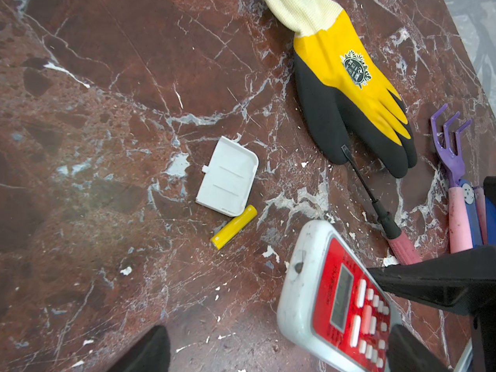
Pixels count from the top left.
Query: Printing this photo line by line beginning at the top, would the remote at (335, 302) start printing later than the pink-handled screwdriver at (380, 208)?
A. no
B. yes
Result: B
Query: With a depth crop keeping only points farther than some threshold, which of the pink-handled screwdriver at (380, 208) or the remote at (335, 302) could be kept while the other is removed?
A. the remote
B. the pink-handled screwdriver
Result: B
